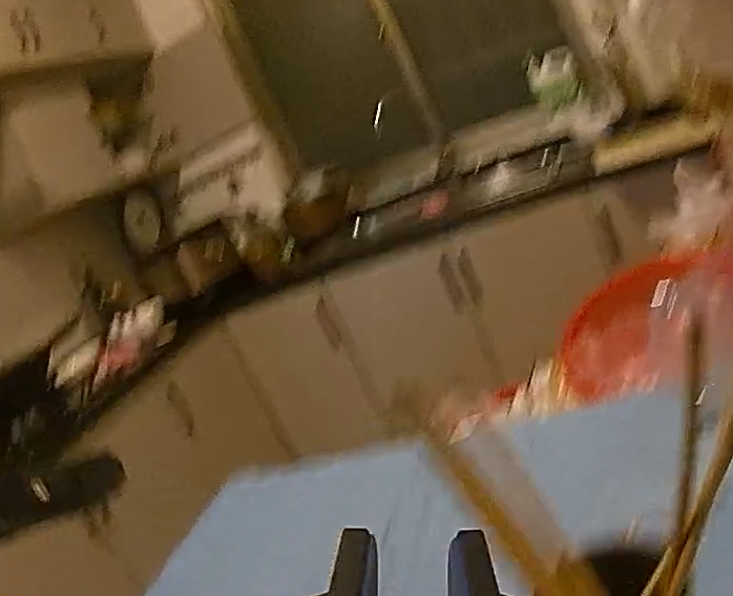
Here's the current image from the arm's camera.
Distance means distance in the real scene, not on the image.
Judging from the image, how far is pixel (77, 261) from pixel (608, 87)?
1.83 meters
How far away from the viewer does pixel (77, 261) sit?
2.11 meters
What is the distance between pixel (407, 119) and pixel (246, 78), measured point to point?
0.60 meters
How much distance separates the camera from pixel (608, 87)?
1.81 meters
